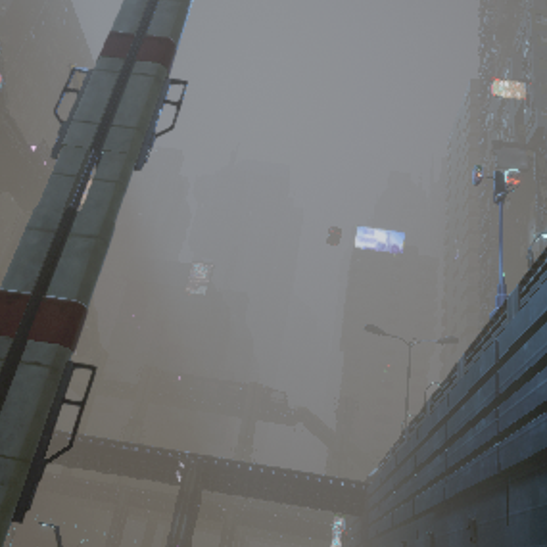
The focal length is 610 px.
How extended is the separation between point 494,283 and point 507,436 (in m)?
49.6

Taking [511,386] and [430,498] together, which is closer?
[511,386]

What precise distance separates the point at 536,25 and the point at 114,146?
176ft

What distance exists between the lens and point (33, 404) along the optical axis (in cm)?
1407

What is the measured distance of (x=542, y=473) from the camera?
43.4 feet

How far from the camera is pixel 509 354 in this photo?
15850 millimetres

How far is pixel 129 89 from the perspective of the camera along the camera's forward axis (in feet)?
58.8

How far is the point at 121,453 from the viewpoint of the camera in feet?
155

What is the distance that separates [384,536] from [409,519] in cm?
912

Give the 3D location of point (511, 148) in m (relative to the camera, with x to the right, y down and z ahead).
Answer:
(21.40, -11.42, 53.61)

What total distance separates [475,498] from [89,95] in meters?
16.2

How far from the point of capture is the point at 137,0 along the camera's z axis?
770 inches

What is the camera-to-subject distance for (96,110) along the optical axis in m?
17.6

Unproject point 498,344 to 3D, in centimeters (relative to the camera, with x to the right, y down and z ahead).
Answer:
(619, 185, 1694)

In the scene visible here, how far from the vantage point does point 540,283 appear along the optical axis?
1520cm

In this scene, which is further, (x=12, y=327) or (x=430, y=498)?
(x=430, y=498)

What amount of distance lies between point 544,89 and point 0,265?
6265 cm

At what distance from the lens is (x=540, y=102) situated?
2074 inches

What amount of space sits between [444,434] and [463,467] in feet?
10.6

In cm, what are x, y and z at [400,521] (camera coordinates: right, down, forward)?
(594, 1128, 2953)
